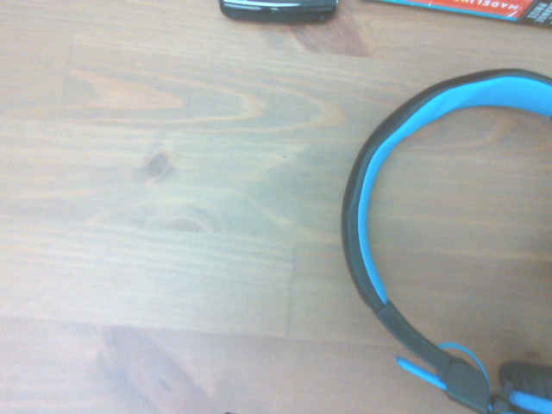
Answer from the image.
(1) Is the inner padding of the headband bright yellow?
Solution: No, the inner padding is blue.
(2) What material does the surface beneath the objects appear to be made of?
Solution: It appears to be wood.
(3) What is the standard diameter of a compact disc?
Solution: Twelve centimetres.
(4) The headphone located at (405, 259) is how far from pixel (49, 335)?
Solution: Approximately 6.7 inches.
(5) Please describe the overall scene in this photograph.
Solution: The photograph shows a light brown wooden surface with visible grain and knots. A black and blue pair of headphones lies on the right, partly outside the frame. At the top edge, a glossy black object and a printed item with red and blue areas are partly visible.
